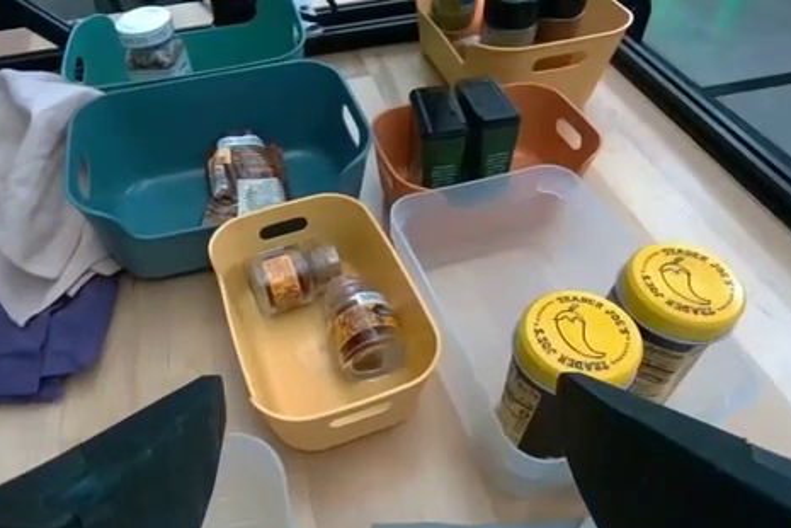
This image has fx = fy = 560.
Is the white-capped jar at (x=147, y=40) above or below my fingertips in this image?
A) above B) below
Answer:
A
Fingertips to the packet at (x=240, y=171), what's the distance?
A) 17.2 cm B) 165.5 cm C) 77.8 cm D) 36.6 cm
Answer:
D
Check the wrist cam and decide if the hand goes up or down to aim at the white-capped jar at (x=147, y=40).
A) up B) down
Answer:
A
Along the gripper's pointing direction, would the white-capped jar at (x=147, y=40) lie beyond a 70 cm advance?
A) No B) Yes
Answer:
A
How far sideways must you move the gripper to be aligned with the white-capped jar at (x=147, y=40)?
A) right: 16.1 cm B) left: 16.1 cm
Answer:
B
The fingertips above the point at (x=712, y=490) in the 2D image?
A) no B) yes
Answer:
B
